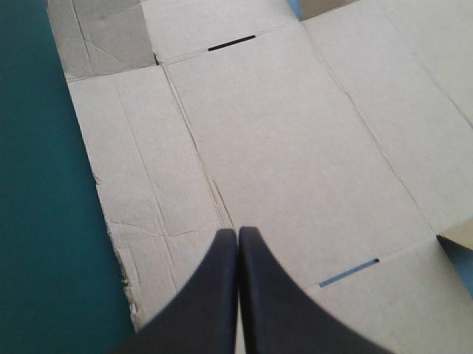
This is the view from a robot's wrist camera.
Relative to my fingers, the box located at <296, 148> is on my right.
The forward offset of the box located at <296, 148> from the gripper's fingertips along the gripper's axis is 25.4 centimetres.
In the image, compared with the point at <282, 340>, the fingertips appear higher.
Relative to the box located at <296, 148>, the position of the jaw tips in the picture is lower.
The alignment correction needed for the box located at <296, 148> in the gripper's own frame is 6.6 centimetres to the right and 5.2 centimetres down.
